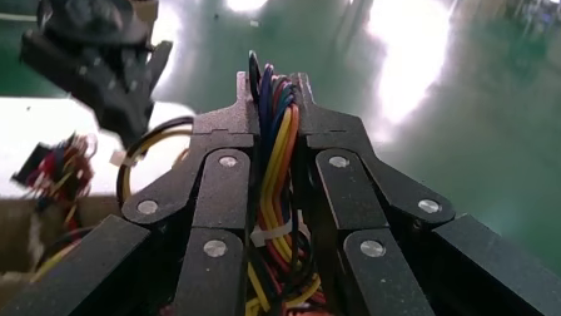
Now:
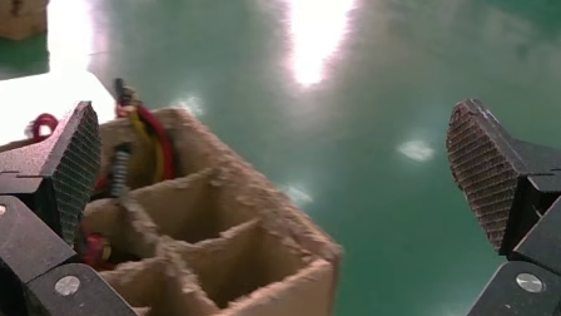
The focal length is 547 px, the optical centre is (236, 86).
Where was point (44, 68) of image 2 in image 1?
hidden
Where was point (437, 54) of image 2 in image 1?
[524, 149]
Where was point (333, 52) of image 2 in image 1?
[416, 123]
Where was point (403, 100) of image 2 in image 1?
[479, 190]
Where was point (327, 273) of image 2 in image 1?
out of view
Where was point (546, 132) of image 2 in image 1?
out of view
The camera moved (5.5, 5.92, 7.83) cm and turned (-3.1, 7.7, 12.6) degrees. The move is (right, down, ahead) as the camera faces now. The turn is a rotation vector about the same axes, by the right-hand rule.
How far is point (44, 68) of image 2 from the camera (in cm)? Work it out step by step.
In image 1: hidden, so can't triangulate
Depth by eye ≈ 283.8 cm
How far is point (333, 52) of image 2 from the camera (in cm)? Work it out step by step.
In image 1: (416, 123)
Lens distortion: small
Without the rotation = (416, 123) rotated by (3.1, -7.7, -12.6) degrees = (338, 62)
Shift in y = 62 − 52 = 10 px
Pixels from centre = 62 − 86 = -24 px
Depth = (focal length × move down − pixels from centre × move ahead) ÷ shift = (547 × 5.92 − (-24) × 7.83) ÷ 10 = (3238.24 − (-187.92)) ÷ 10 = 3426.16 ÷ 10 = 342.6 cm
